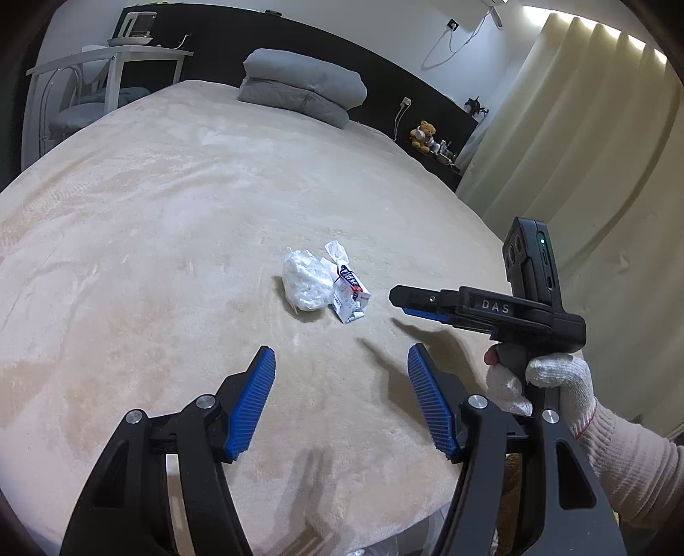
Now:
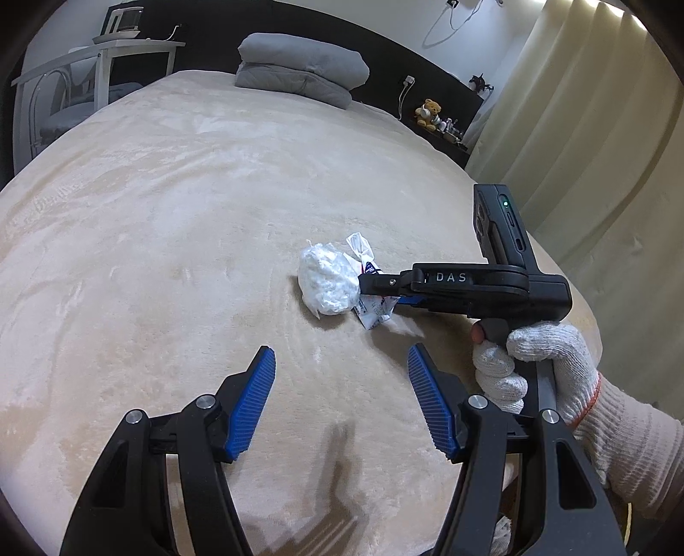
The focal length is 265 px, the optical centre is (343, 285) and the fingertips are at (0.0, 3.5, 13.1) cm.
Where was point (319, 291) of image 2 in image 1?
[296, 291]
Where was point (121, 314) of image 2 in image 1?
[131, 293]
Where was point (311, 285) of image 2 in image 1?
[290, 285]
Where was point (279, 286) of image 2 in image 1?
[267, 282]
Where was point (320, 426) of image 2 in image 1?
[294, 398]
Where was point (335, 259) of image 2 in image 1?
[310, 263]
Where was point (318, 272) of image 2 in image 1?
[296, 275]
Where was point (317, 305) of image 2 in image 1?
[295, 302]
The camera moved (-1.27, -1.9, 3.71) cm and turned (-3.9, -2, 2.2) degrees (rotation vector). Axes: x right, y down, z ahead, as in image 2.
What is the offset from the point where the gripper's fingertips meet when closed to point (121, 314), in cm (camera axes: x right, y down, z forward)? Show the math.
Same point in image 1: (131, 293)
Lens distortion: too large to triangulate
Estimated depth ≈ 13.6 cm
Right of the camera ≈ -15.7 cm
Down from the camera ≈ 2.0 cm
From the fingertips = (right, down, depth) − fingertips = (-15.7, 2.0, 13.6) − (0.0, 3.5, 13.1) = (-15.7, -1.5, 0.5) cm
Between the fingers? no
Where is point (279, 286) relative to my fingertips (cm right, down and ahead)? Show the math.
Same point in image 1: (267, 282)
Lens distortion: small
Corrected for the turn = (267, 282) rotated by (3.9, 2, -2.2) degrees = (276, 267)
Shift in y = 267 − 286 = -19 px
Pixels from centre = 267 − 285 = -18 px
Depth = (focal length × move down − pixels from centre × move ahead) ÷ shift = (265 × (-1.9) − (-18) × 3.71) ÷ (-19) = (-503.5 − (-66.78)) ÷ (-19) = -436.72 ÷ (-19) = 23.0 cm
Right of the camera = (x − centre x) × depth ÷ focal length = (279 − 343) × 23.0 ÷ 265 = -5.6 cm
Down from the camera = (y − centre y) × depth ÷ focal length = (286 − 285) × 23.0 ÷ 265 = 0.1 cm
From the fingertips = (right, down, depth) − fingertips = (-5.6, 0.1, 23.0) − (0.0, 3.5, 13.1) = (-5.6, -3.4, 9.9) cm
Between the fingers? no
